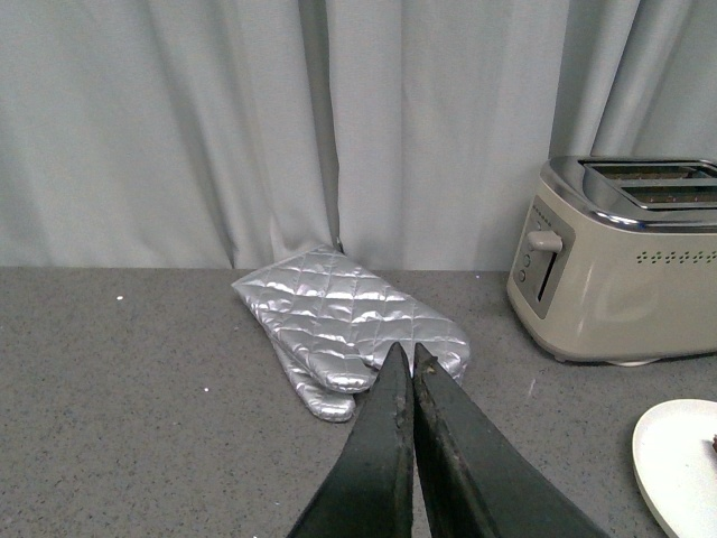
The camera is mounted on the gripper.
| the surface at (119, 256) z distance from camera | 62.2 centimeters |
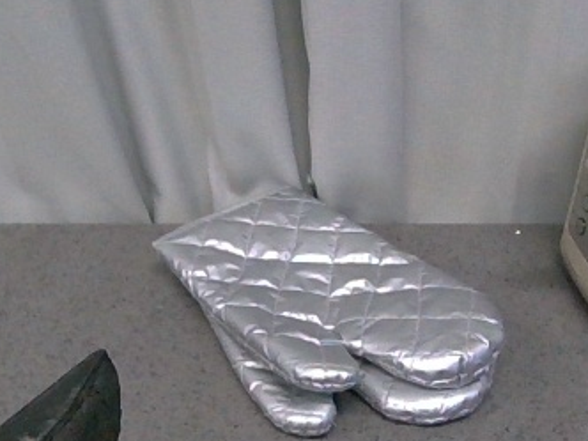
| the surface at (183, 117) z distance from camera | 64.3 centimeters |
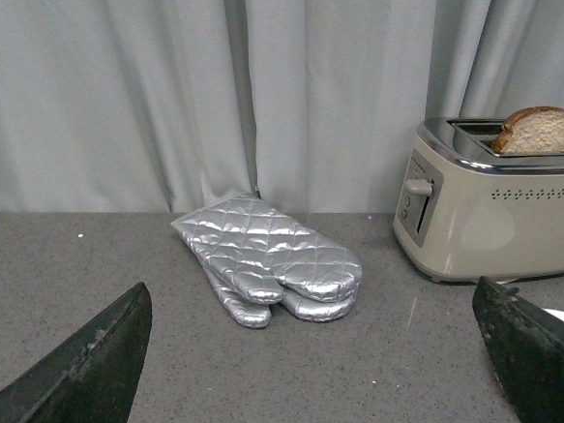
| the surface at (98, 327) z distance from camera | 7.7 centimeters |
